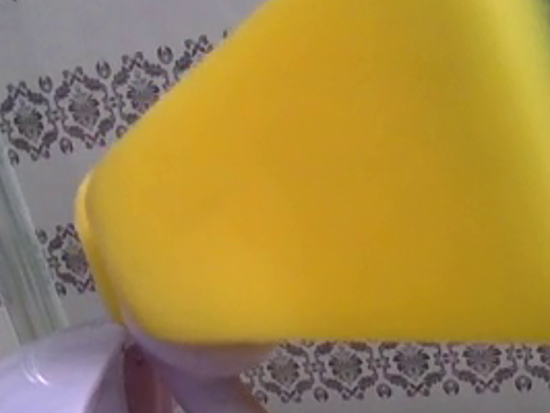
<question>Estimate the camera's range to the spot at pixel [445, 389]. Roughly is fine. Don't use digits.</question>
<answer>Twenty-seven inches.</answer>
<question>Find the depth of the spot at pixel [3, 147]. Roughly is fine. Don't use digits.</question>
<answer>Thirty inches.</answer>
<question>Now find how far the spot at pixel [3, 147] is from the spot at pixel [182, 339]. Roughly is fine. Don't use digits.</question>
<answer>Twenty-nine inches.</answer>
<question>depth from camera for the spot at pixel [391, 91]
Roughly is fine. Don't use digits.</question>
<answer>Two inches.</answer>
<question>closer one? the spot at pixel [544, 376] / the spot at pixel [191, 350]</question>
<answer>The spot at pixel [191, 350].</answer>
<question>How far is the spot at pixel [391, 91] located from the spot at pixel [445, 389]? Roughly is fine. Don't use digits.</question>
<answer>Twenty-six inches.</answer>
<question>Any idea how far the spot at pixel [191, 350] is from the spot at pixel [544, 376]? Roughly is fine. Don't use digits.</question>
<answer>Twenty-five inches.</answer>
